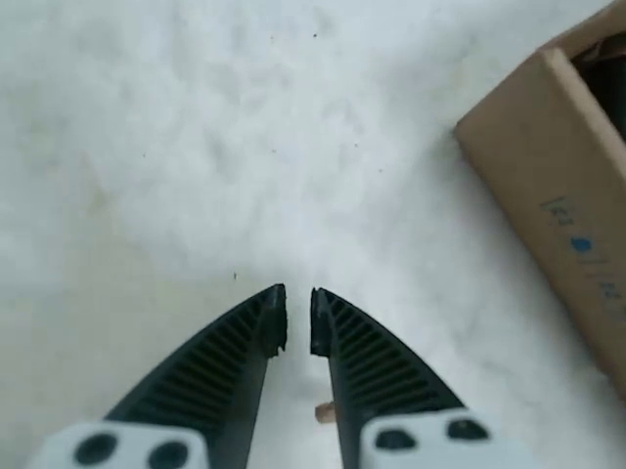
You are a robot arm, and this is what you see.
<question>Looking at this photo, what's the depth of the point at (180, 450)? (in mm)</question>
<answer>The camera is separated from the point at (180, 450) by 73 millimetres.</answer>
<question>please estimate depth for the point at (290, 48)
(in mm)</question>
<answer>From the viewpoint of this photo, the point at (290, 48) is 148 millimetres away.</answer>
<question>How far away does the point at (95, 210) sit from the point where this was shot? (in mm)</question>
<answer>Seen from the camera, the point at (95, 210) lies at a depth of 142 millimetres.</answer>
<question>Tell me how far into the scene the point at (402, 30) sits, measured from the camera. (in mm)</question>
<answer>Along the camera's viewing axis, the point at (402, 30) is 150 millimetres out.</answer>
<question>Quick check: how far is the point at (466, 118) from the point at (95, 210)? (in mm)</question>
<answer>Straight-line distance, the point at (466, 118) to the point at (95, 210): 121 millimetres.</answer>
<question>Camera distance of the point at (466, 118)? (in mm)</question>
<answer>Relative to the camera, the point at (466, 118) sits at a depth of 137 millimetres.</answer>
